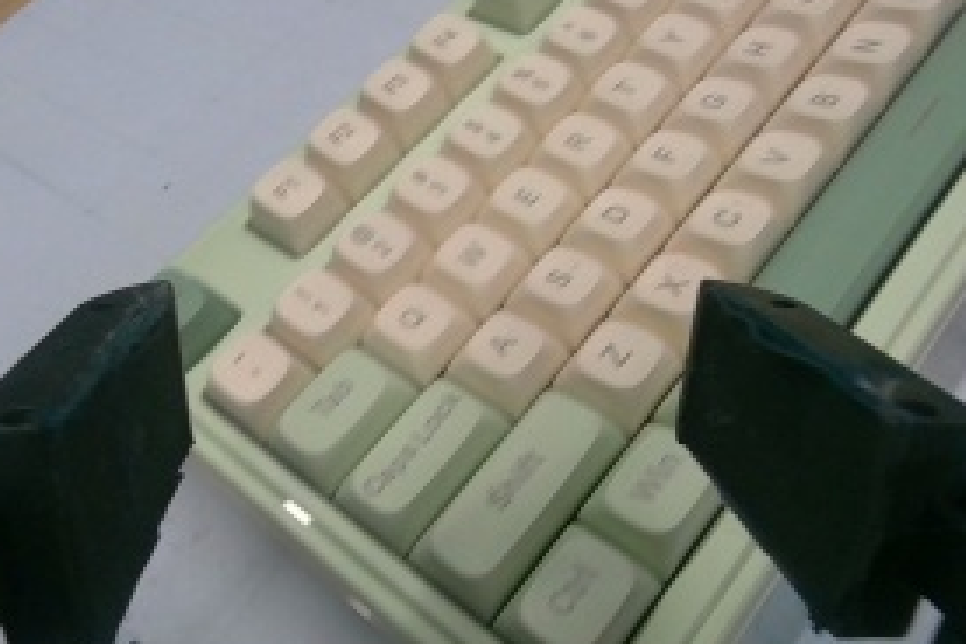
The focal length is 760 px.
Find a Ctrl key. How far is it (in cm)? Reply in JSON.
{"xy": [568, 617], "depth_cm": 11.7}
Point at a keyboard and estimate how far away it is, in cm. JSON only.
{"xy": [645, 127], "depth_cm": 16.8}
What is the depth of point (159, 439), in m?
0.097
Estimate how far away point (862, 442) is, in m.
0.076
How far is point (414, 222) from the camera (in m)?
0.165
